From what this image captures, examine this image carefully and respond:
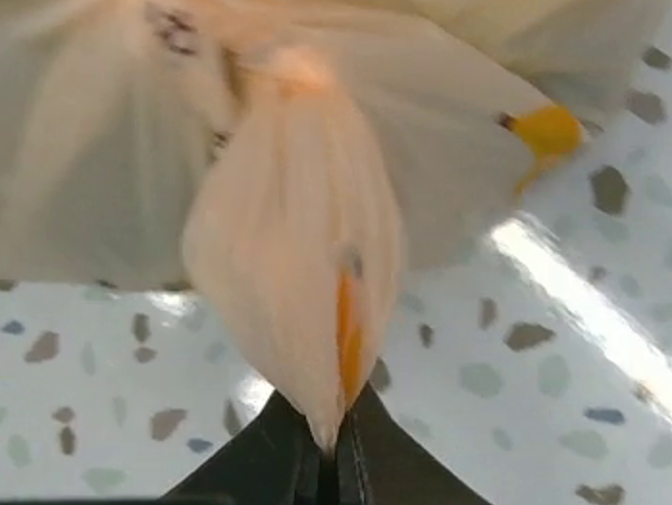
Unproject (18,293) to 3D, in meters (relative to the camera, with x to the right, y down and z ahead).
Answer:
(-0.156, 0.020, 0.369)

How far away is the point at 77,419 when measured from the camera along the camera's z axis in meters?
0.361

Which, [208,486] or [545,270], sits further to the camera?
[545,270]

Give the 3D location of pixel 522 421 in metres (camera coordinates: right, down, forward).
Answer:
(0.081, 0.073, 0.324)

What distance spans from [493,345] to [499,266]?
0.113ft

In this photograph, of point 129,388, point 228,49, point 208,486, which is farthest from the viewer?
point 129,388

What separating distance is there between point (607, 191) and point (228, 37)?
0.670ft

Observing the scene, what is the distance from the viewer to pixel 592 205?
1.060ft

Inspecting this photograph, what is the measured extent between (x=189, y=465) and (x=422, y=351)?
121mm

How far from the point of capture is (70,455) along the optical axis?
1.185 ft

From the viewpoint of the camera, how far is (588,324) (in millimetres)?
321

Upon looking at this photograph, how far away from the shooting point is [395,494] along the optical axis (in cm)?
8.4

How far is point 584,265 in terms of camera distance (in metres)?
0.323

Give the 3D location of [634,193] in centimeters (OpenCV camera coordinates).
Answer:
(12.6, -2.5, 32.0)

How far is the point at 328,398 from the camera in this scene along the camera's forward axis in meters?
0.119

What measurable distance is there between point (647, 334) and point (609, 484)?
66mm

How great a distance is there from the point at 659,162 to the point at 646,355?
0.267ft

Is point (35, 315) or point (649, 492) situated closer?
point (649, 492)

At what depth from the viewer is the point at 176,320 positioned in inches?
13.96

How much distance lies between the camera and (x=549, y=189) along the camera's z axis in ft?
1.072

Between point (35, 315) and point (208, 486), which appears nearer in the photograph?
point (208, 486)

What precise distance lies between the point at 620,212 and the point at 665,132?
3.8cm

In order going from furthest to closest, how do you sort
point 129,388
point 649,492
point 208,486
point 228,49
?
1. point 129,388
2. point 649,492
3. point 228,49
4. point 208,486
